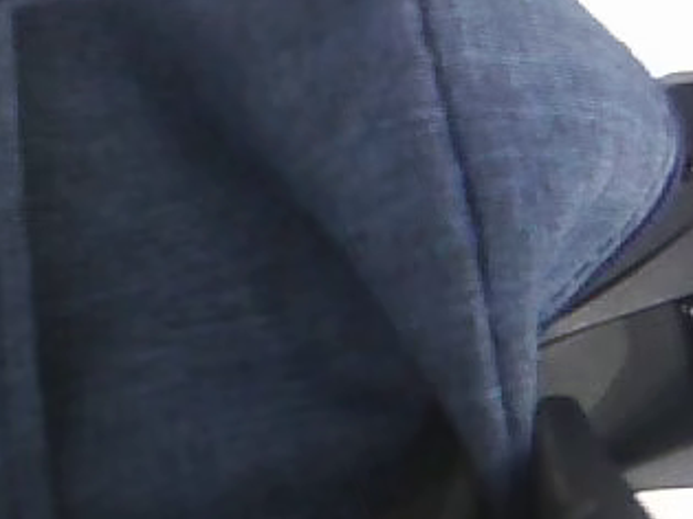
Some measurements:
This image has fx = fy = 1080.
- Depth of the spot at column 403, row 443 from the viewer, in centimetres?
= 11.0
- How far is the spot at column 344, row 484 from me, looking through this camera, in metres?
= 0.109
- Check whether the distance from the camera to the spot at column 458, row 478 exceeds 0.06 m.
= yes
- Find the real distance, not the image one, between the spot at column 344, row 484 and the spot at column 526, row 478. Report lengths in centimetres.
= 1.9
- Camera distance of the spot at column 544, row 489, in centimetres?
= 9.6
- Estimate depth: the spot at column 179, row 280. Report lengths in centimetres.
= 11.4
